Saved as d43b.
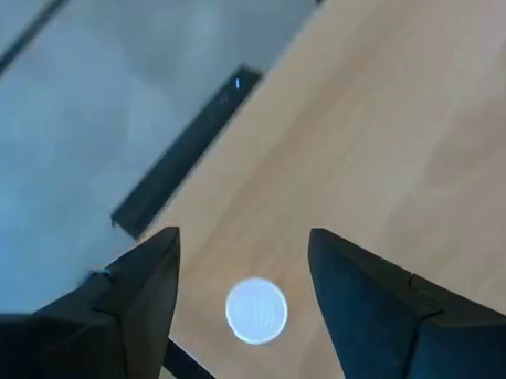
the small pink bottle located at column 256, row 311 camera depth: 16 centimetres.
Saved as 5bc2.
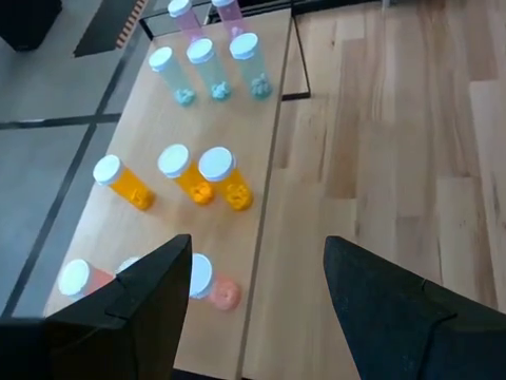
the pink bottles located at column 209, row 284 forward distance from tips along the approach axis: 8 centimetres.
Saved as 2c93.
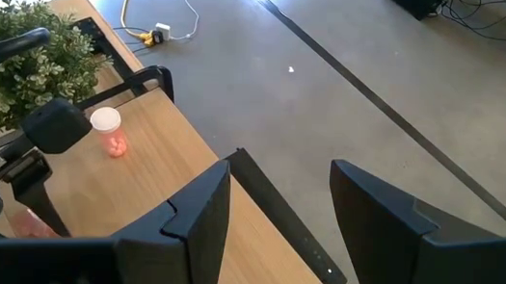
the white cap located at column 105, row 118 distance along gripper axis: 18 centimetres.
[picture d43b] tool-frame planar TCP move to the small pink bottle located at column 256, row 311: Right 1 centimetre; down 5 centimetres.
